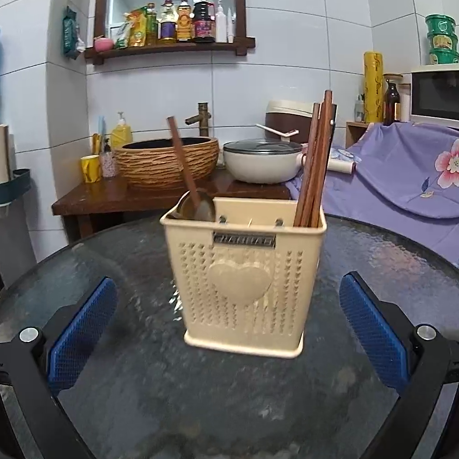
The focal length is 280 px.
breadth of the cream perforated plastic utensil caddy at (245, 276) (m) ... 0.13
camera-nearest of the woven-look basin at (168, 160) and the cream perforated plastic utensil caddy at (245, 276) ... cream perforated plastic utensil caddy
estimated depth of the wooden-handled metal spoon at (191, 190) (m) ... 0.27
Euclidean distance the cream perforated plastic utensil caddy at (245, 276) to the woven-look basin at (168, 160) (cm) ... 67
